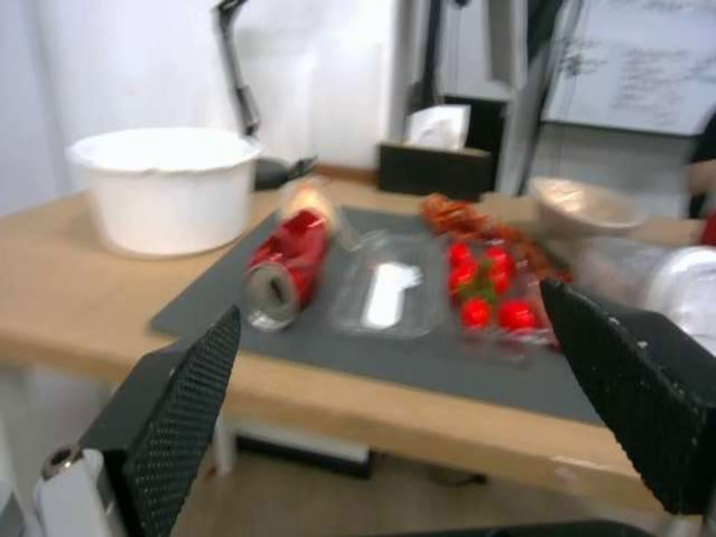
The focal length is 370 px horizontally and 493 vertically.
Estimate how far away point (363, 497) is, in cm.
116.4
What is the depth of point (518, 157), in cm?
264.9
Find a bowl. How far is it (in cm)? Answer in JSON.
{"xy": [170, 189], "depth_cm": 42.6}
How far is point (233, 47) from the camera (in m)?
0.813
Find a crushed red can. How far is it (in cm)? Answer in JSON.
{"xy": [284, 265], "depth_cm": 33.8}
